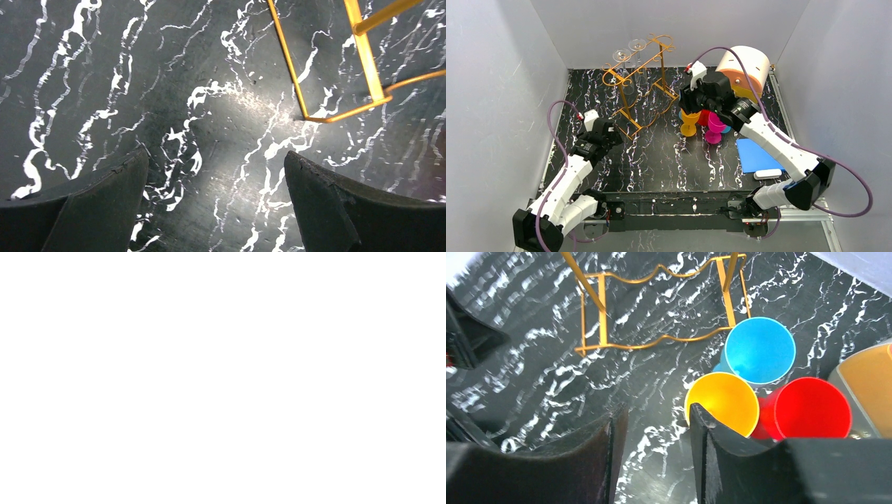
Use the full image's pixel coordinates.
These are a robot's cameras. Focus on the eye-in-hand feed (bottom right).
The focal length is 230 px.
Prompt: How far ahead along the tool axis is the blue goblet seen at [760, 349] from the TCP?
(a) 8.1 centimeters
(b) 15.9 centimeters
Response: (b) 15.9 centimeters

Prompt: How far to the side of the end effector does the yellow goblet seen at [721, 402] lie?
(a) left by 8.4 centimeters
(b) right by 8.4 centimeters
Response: (b) right by 8.4 centimeters

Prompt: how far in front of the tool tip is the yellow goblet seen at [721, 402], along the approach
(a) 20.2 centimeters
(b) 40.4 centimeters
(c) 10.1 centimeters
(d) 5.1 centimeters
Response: (c) 10.1 centimeters

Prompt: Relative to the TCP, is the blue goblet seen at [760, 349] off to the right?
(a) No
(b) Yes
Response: (b) Yes

